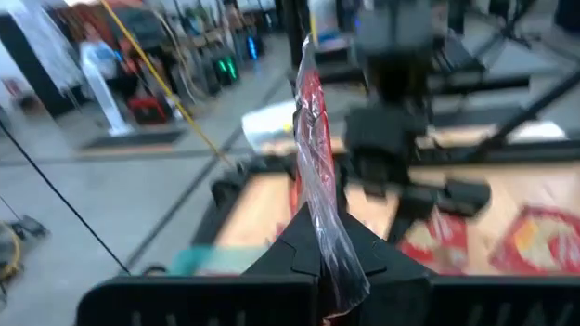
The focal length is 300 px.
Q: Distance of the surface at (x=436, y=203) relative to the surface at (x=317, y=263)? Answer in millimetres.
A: 227
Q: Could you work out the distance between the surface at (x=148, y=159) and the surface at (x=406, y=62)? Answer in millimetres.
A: 3364
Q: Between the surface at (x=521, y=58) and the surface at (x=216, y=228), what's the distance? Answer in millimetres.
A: 1034
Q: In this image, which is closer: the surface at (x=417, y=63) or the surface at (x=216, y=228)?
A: surface at (x=417, y=63)
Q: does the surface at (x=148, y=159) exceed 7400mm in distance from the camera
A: no
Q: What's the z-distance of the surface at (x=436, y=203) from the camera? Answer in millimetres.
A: 257
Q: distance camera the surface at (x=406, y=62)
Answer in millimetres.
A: 241
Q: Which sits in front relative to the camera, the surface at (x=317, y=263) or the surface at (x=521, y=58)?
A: surface at (x=317, y=263)
